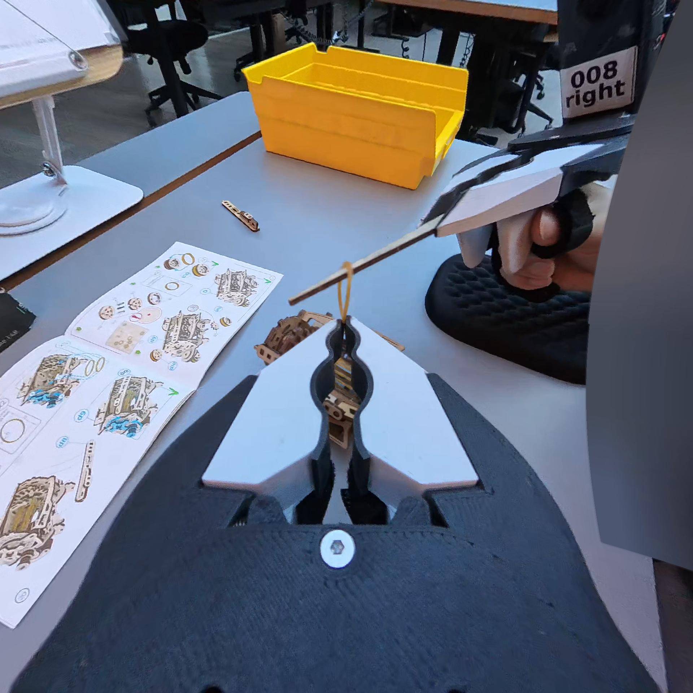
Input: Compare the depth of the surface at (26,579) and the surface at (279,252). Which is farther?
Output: The surface at (279,252).
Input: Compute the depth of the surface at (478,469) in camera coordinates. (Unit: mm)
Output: Approx. 67 mm.
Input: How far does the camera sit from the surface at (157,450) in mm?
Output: Approx. 213 mm.
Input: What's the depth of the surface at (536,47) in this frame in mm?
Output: Approx. 1298 mm.
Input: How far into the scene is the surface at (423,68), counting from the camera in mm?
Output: Approx. 477 mm.
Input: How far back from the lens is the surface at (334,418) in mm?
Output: Approx. 185 mm.
